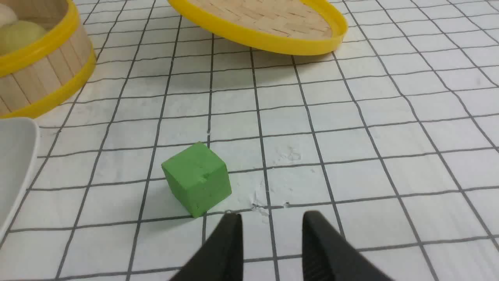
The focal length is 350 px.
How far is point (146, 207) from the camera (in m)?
0.273
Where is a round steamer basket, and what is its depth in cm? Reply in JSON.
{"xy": [298, 27], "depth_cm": 44.4}
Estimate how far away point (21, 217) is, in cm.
27.3
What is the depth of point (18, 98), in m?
0.347
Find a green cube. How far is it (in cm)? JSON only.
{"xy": [195, 170], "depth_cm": 24.7}
